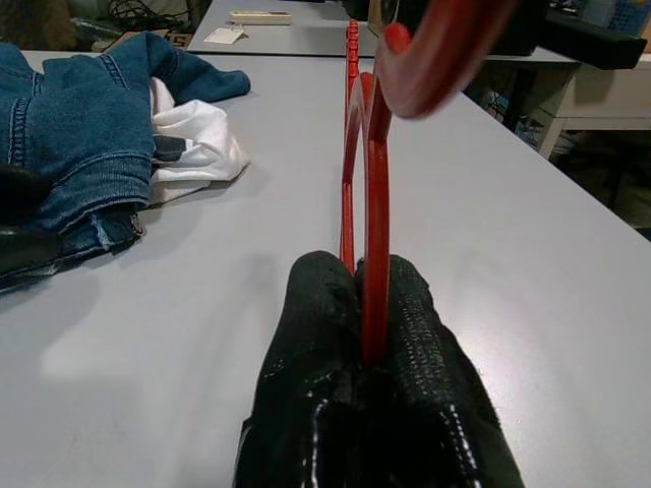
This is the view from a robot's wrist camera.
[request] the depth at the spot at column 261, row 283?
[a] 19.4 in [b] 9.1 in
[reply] [b] 9.1 in
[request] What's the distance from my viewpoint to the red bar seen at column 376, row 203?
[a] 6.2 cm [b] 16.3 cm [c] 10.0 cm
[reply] [a] 6.2 cm
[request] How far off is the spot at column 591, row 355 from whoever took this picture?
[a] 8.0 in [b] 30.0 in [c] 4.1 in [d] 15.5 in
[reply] [a] 8.0 in
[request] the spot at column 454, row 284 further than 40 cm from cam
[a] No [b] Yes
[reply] [a] No
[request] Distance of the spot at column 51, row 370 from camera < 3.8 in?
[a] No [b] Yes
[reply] [a] No
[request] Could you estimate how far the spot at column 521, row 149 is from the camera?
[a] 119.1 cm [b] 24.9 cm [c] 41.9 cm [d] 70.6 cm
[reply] [c] 41.9 cm
